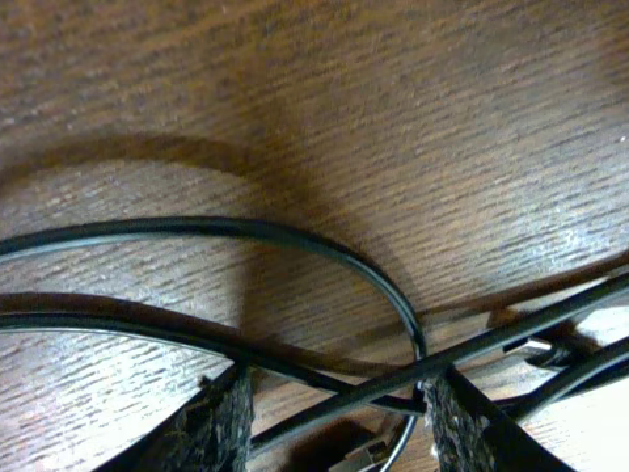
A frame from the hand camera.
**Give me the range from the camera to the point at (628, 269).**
88 millimeters.

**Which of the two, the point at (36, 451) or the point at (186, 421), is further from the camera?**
The point at (36, 451) is the farther one.

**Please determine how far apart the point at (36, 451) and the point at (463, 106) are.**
About 123 millimeters.

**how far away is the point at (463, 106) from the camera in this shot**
Close to 70 millimeters.

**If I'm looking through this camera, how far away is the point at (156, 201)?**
About 76 millimeters from the camera.

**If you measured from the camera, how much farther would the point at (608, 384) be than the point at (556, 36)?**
Approximately 40 millimeters.

